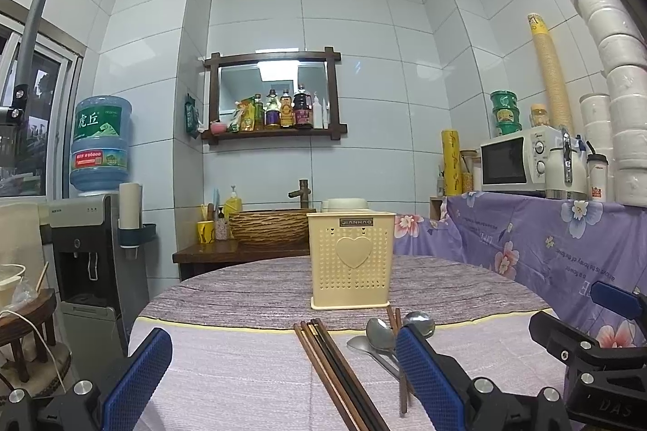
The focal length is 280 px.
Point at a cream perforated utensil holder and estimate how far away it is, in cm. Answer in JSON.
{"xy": [352, 246], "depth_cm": 42.2}
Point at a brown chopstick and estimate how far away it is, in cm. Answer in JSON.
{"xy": [317, 365], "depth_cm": 28.2}
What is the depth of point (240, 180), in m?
1.458
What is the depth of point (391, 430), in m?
0.176
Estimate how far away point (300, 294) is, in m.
0.528
